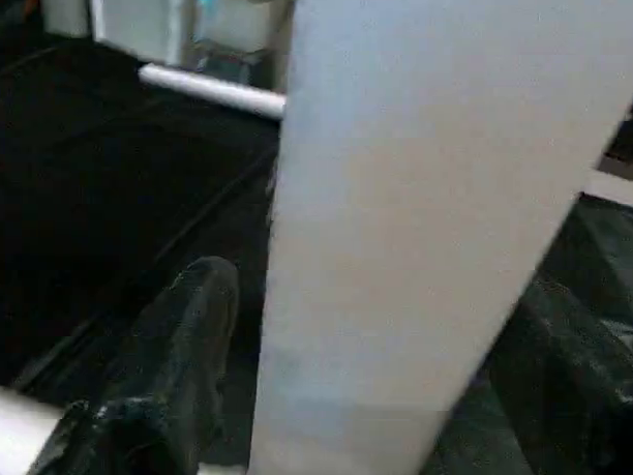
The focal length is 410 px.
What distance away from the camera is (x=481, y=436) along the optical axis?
0.22 metres

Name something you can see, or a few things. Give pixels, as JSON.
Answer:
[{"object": "leg", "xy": [403, 196]}]

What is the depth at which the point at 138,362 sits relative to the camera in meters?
0.07

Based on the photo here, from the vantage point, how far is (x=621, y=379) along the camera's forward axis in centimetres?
6.0

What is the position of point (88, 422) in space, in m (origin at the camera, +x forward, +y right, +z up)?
(0.059, -0.033, -0.027)

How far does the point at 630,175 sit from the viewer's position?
1156mm

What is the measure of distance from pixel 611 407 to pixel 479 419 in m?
0.20

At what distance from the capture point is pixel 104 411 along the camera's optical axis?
60 millimetres

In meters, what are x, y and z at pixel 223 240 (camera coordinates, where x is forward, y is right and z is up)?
(0.328, -0.073, -0.003)

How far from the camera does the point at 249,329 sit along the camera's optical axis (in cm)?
25.8

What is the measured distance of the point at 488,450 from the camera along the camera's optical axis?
0.710 feet

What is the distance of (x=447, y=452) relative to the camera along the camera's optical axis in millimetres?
212
